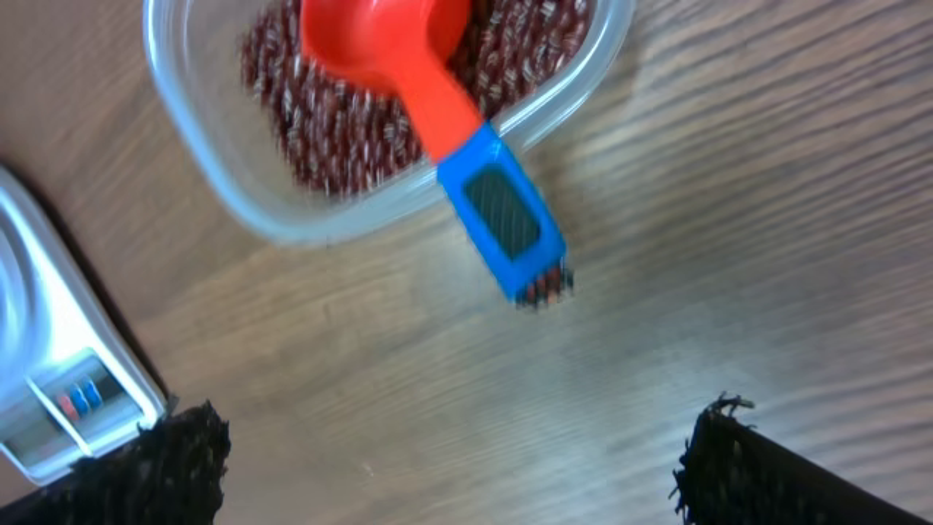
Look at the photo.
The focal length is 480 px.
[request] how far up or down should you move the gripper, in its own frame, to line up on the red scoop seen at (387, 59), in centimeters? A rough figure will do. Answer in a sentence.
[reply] The gripper's vertical error to the red scoop seen at (387, 59), expressed in its own frame, is 7 centimeters up.
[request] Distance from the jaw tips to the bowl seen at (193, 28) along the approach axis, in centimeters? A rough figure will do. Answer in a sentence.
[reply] Projected onto the approach axis, the distance from the fingertips to the bowl seen at (193, 28) comes to 12 centimeters.
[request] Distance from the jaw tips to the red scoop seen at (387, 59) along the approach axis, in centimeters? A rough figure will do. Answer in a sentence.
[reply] Projected onto the approach axis, the distance from the fingertips to the red scoop seen at (387, 59) comes to 10 centimeters.
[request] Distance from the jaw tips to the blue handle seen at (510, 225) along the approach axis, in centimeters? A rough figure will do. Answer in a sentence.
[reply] Projected onto the approach axis, the distance from the fingertips to the blue handle seen at (510, 225) comes to 5 centimeters.
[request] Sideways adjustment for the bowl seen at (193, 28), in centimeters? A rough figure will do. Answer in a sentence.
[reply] To line the gripper up with the bowl seen at (193, 28), it needs to move 10 centimeters to the left.
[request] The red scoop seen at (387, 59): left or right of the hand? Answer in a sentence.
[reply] Horizontally, the red scoop seen at (387, 59) is offset from the gripper to the left.
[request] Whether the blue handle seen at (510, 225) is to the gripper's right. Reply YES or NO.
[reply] YES
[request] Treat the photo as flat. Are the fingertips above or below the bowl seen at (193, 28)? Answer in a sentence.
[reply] The fingertips appear below the bowl seen at (193, 28) in the photo.
